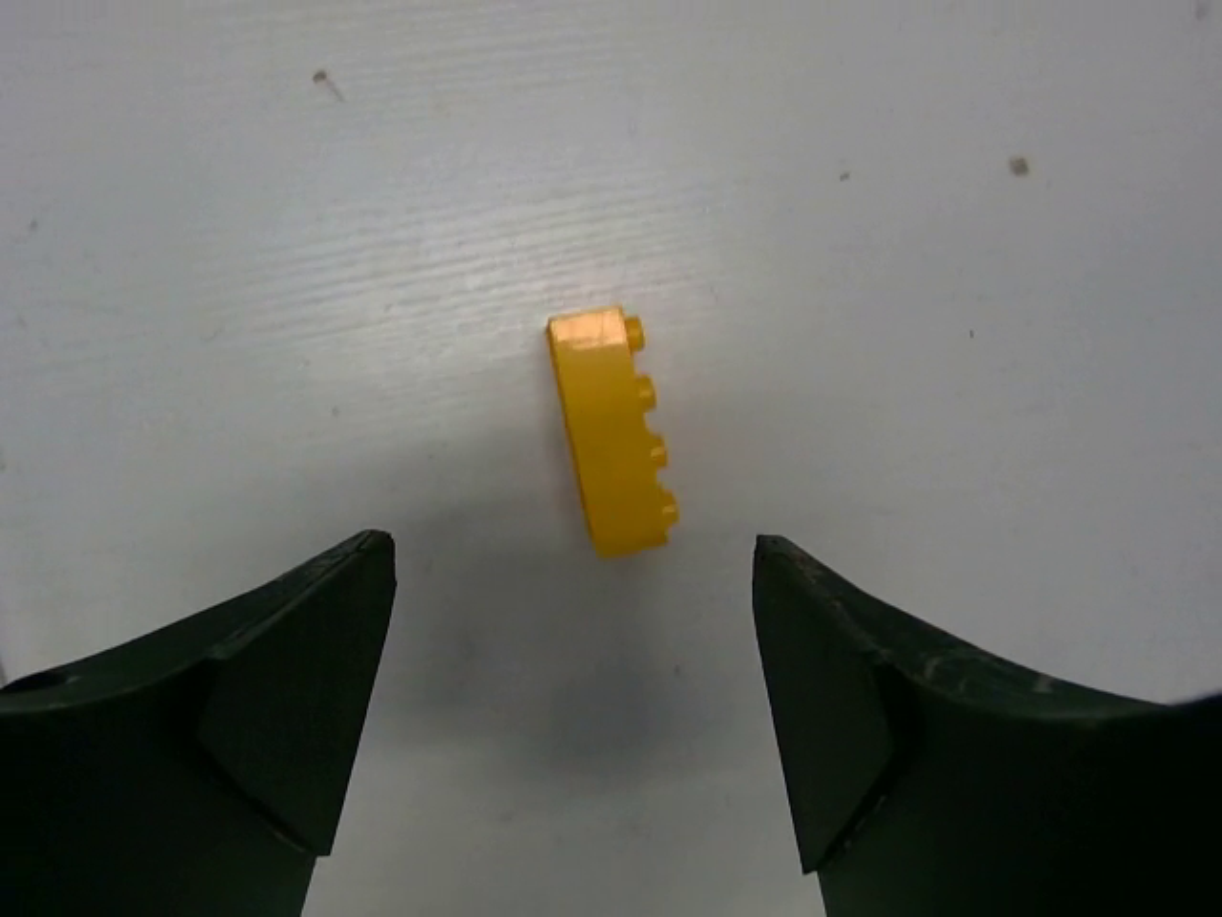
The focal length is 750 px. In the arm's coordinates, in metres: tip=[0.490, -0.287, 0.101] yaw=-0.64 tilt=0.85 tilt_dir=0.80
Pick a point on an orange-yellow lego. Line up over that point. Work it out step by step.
Orange-yellow lego: pixel (631, 507)
Going straight down, the gripper lands at: (545, 509)
Offset right in the picture ≈ 0.020 m
Offset up in the picture ≈ 0.004 m
Picture right, in the arm's axes = (cos(yaw), sin(yaw)) = (cos(-0.64), sin(-0.64)) = (0.802, -0.597)
Picture up, in the arm's axes = (-sin(yaw), cos(yaw)) = (0.597, 0.802)
Move = offset right × picture right + offset up × picture up = 0.020 × (0.802, -0.597) + 0.004 × (0.597, 0.802) = (0.018, -0.009) m
Target = tip + move = (0.490, -0.287) + (0.018, -0.009) = (0.508, -0.296) m
Length of the move = √(0.018² + (-0.009)²) = 0.02012 m
Lined up before the move (within 0.02 m)? 0.02012 ≥ 0.02, so no
